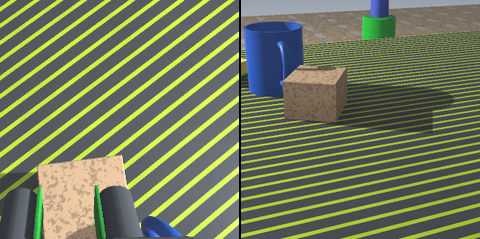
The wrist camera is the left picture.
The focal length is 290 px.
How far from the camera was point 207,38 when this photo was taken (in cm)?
33.5

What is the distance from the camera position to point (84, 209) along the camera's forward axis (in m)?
0.20

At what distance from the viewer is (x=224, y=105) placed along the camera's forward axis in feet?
1.01

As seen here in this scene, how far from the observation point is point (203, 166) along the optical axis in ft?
0.92

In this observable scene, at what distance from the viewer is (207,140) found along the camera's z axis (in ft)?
0.96

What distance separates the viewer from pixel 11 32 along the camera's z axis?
0.31 meters

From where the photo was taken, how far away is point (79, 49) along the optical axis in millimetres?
312

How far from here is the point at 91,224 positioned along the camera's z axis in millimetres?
199

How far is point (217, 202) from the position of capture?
27.0 cm
